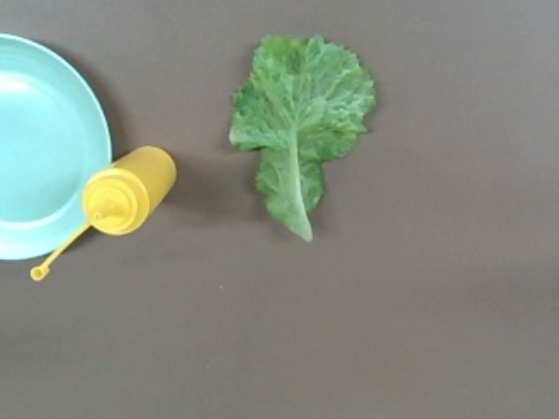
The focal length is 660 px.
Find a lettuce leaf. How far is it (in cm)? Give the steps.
Pixel: (299, 116)
Endpoints: (259, 191), (334, 44)
Apparent span = √((334 − 259)² + (191 − 44)²) = 165 px
True span ≈ 14.1 cm
Depth = focal length × true span ÷ apparent span = 660 × 14.1 ÷ 165 = 56.4 cm
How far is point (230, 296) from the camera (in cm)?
62.1
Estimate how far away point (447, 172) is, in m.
0.586
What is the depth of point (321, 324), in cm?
62.4
